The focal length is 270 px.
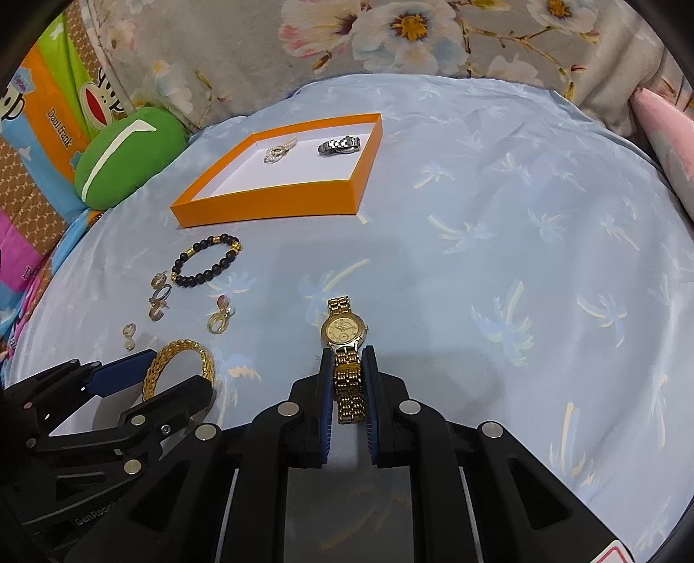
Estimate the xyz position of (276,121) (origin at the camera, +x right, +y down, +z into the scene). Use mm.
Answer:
(-139, -331, 432)

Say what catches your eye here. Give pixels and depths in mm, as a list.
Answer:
- gold watch (345, 345): 130 mm

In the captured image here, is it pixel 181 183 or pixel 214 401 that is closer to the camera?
pixel 214 401

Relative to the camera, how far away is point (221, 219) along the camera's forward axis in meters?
0.241

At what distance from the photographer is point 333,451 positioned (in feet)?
0.341

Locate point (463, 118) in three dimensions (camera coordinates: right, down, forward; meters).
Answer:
(0.166, -0.251, 0.305)

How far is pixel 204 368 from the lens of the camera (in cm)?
14.0

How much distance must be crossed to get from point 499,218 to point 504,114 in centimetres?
25.7

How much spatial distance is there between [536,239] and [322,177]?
0.211 m

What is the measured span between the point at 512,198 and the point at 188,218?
322 mm

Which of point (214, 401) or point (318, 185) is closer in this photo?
point (214, 401)

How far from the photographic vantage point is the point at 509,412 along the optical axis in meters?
0.098

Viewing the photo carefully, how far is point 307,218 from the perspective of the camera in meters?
0.219

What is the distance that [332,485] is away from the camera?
94 mm

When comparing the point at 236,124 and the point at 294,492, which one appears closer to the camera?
the point at 294,492

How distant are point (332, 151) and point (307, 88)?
11.82 inches

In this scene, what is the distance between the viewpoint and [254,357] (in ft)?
0.465

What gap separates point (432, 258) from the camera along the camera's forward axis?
0.544 feet
